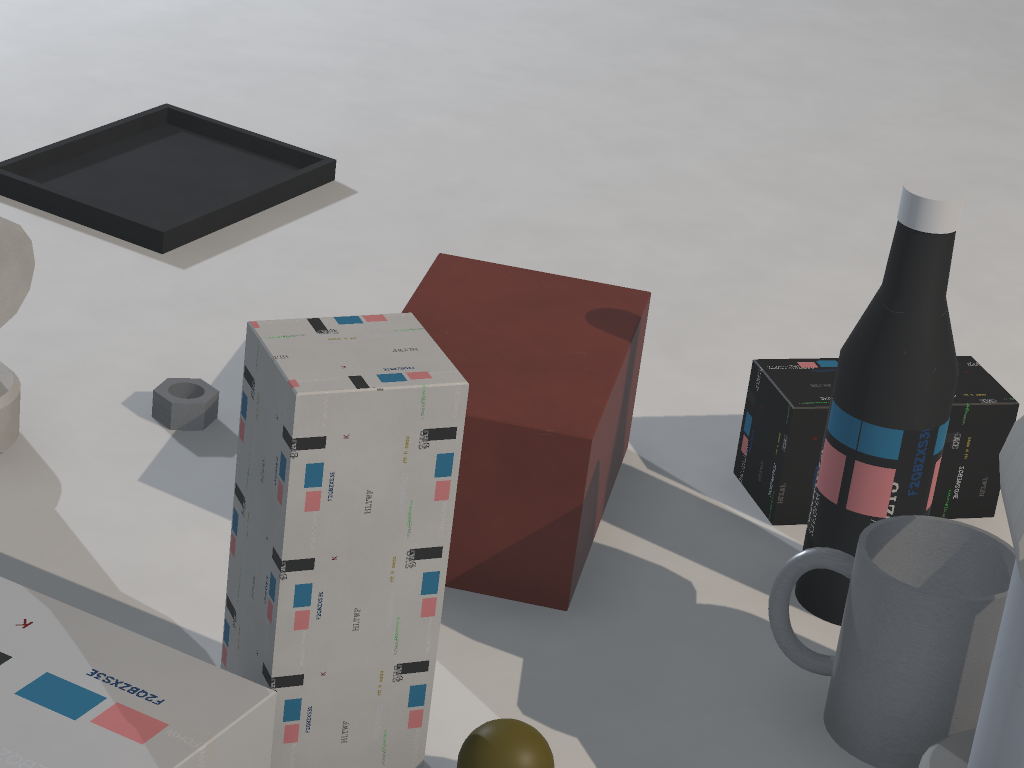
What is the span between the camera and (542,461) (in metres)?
1.225

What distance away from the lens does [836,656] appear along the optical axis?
1178mm

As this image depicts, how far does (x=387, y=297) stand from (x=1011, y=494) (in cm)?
63.0

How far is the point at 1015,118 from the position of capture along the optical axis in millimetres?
2077

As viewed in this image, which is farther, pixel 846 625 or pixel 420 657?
pixel 846 625

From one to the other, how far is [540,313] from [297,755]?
35.7 cm

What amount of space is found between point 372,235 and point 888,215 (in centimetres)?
40.2

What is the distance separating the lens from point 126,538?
1273 mm

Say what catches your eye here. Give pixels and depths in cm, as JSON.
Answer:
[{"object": "bottle", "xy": [888, 395], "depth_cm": 122.0}, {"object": "box", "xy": [533, 417], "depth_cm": 122.9}]

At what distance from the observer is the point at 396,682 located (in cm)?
107.1

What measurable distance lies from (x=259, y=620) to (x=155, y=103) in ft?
2.894

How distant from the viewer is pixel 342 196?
1.739 m

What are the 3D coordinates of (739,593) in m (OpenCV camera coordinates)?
(0.119, 0.109, 1.295)

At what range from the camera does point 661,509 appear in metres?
1.370

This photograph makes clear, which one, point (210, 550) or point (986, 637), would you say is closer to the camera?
point (986, 637)

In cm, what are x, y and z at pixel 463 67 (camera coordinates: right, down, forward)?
(-4.0, -25.8, 202.9)

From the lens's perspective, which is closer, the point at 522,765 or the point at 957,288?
the point at 522,765

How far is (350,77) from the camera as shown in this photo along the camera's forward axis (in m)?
1.974
